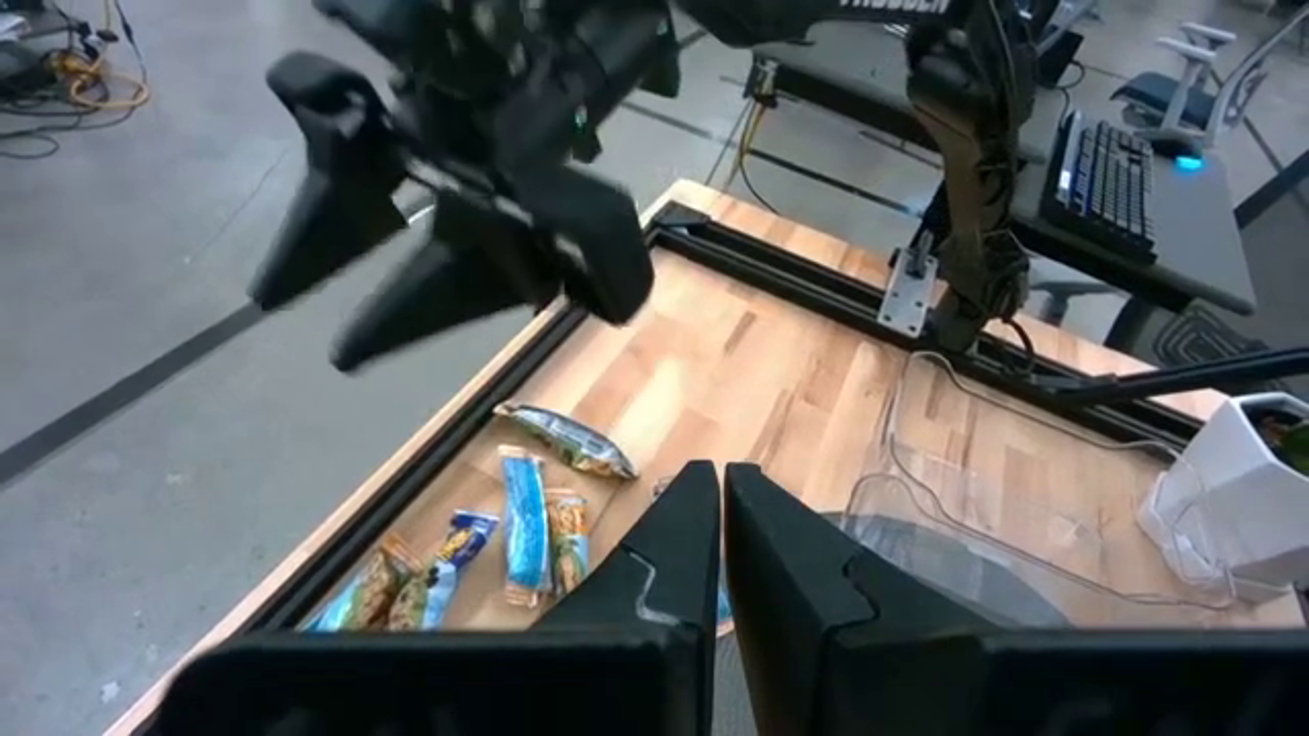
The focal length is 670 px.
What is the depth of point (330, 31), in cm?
302.5
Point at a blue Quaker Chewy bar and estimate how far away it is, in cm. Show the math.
Location: (524, 489)
Opposite edges: (522, 447), (529, 607)
Apparent size = √((529 − 522)² + (607 − 447)²) = 160 px
True size ≈ 13.0 cm
Depth = focal length × true size ÷ apparent size = 670 × 13.0 ÷ 160 = 54.4 cm
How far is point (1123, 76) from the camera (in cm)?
348.1
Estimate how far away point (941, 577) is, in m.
0.552
